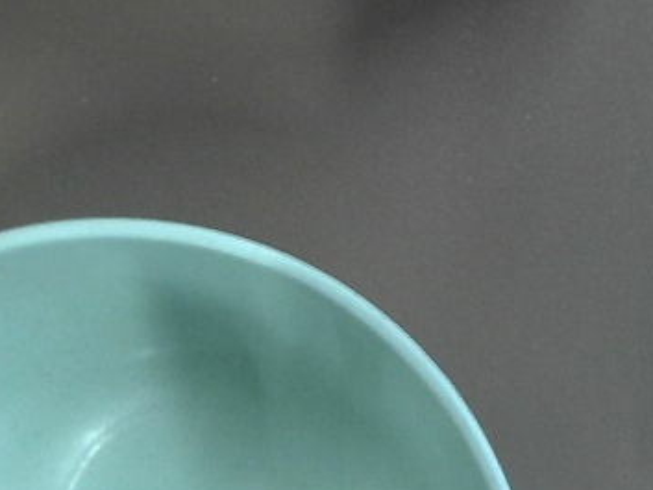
The distance from the camera to point [650, 224] is 188 millimeters.
The distance separating point [2, 302] and point [313, 387] is roughly 62 millimeters.
In this image, the depth of point [108, 95] is roughly 199 millimeters.
Seen from the camera, point [2, 302] lies at a depth of 158 millimeters.
